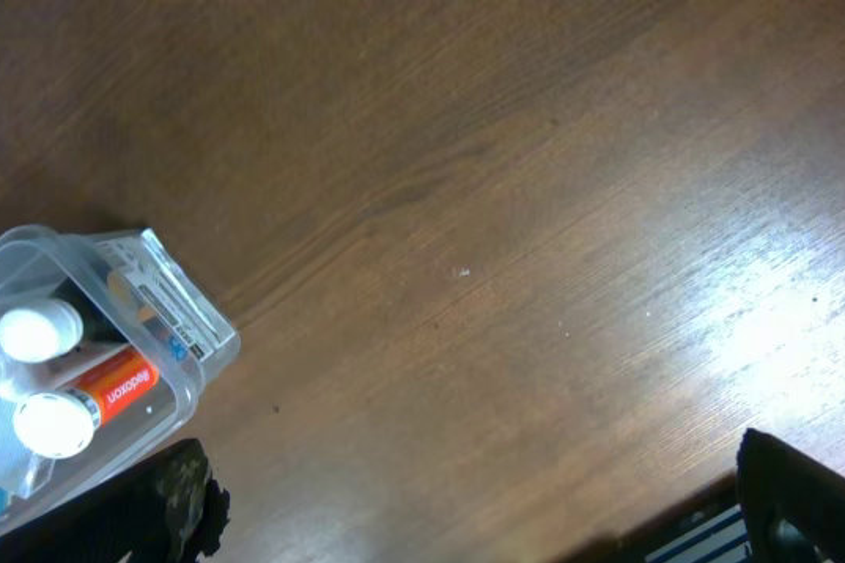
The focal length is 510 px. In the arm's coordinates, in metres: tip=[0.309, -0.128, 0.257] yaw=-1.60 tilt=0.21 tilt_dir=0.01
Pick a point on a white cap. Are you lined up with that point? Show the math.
White cap: pixel (40, 329)
Where the gripper would land: (459, 248)
Error right in the image ≈ -0.208 m
Error up in the image ≈ -0.024 m
Image right, in the arm's axes = (cos(yaw), sin(yaw)) = (cos(-1.60), sin(-1.60)) = (-0.029, -1.000)
Image up, in the arm's axes = (-sin(yaw), cos(yaw)) = (1.000, -0.029)
Move = error right × image right + error up × image up = -0.208 × (-0.029, -1.000) + (-0.024) × (1.000, -0.029) = (-0.018, 0.209) m
New position = tip + move = (0.309, -0.128) + (-0.018, 0.209) = (0.291, 0.081) m
Length of the move = √((-0.018)² + 0.209²) = 0.210 m
Lined up (within 0.02 m)? 0.210 ≥ 0.02, so no
